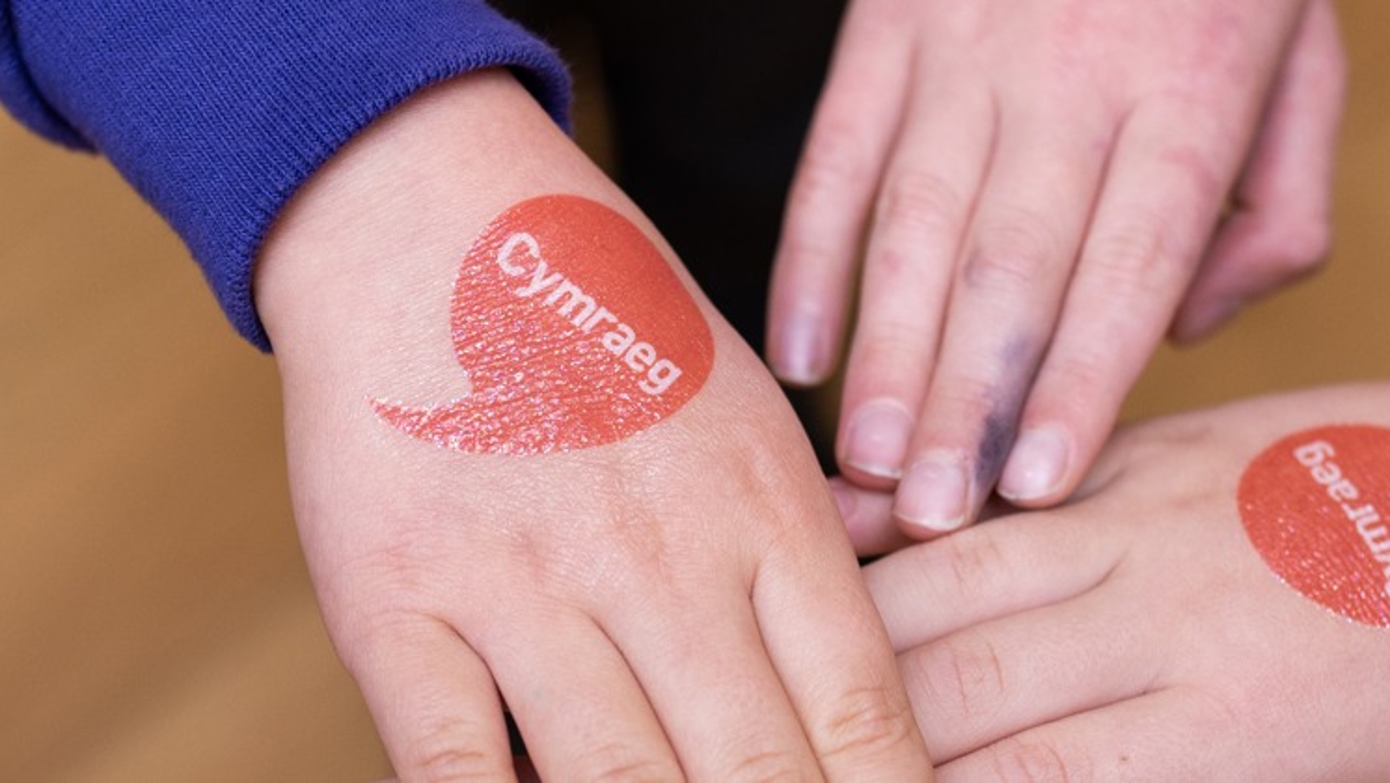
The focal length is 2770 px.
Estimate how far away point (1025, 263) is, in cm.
39.5
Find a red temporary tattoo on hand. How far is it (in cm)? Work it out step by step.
Pixel: (565, 334)
Edges: (399, 431), (667, 269)
Size in pixels = sqrt((667 - 399)^2 + (431 - 269)^2) = 313 px
Physical size ≈ 4.0 cm
Depth = focal length * physical size / size in pixels = 2770 * 4.0 / 313 = 35.4 cm
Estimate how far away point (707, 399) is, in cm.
35.8
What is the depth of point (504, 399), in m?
0.35
